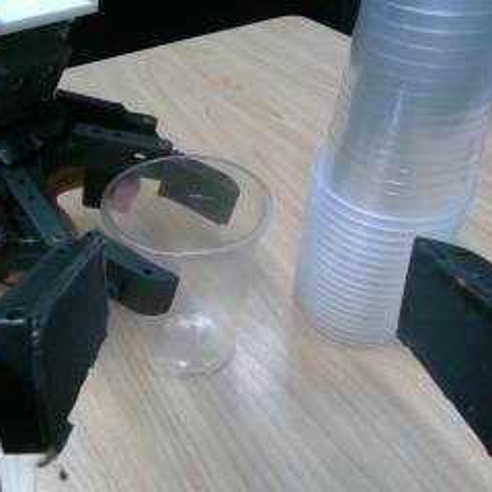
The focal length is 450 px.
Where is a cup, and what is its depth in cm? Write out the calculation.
Location: (185, 206)
Edge pixels: (170, 156), (232, 354)
Apparent span = sqrt((232 - 170)^2 + (354 - 156)^2) = 207 px
Real span: about 10.4 cm
Depth = focal length * real span / apparent span = 450 * 10.4 / 207 = 22.6 cm
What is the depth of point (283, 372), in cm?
22.9
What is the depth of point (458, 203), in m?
0.178
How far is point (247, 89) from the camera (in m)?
0.467
